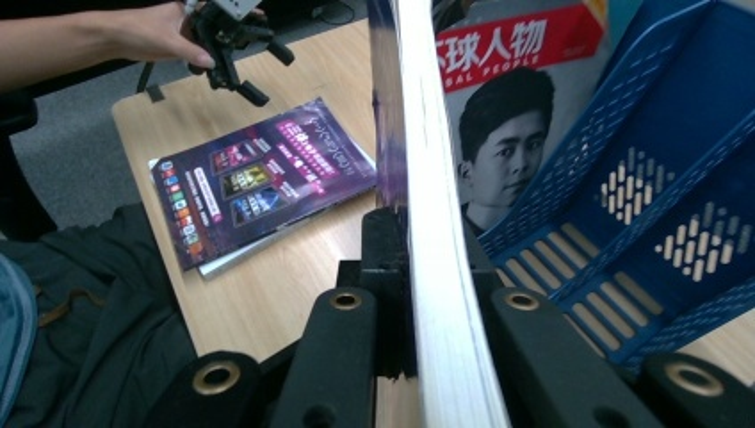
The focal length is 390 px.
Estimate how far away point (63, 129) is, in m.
1.485
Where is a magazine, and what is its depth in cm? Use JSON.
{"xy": [244, 184], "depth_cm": 50.1}
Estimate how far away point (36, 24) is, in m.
0.452
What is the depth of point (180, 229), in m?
0.461
